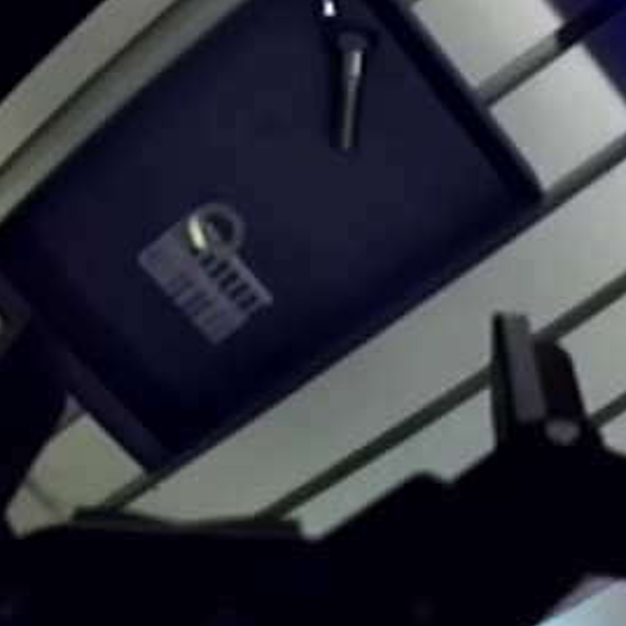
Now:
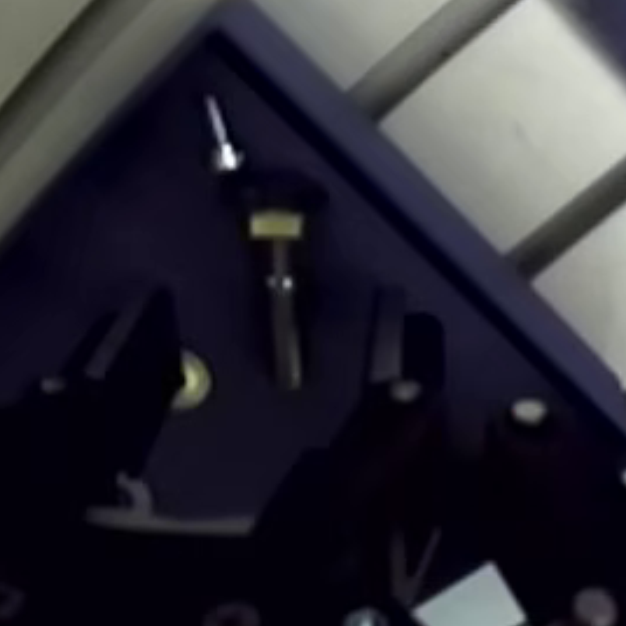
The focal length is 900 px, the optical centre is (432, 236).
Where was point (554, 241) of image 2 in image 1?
[502, 85]
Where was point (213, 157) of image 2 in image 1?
[320, 9]
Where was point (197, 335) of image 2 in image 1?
[288, 122]
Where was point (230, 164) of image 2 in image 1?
[330, 13]
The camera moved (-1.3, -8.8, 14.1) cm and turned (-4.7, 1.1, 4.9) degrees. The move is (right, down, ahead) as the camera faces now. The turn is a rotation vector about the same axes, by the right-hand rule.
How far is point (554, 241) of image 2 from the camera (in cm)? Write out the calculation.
Match in image 1: (502, 85)
Lens distortion: small
With the camera's turn undone = (502, 85) rotated by (4.7, -1.1, -4.9) degrees = (469, 3)
Parallax in y = 3 - 241 = -238 px
Pixels from centre = 3 - 236 = -233 px
Depth = (focal length * move down - pixels from centre * move ahead) / parallax = (900 * (-8.8) - (-233) * 14.1) / (-238) = (-7920 - (-3285.3)) / (-238) = -4634.7 / (-238) = 19.5 cm
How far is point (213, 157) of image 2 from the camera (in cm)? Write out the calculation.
Match in image 1: (320, 9)
Lens distortion: too large to triangulate
Depth by eye: about 17.1 cm
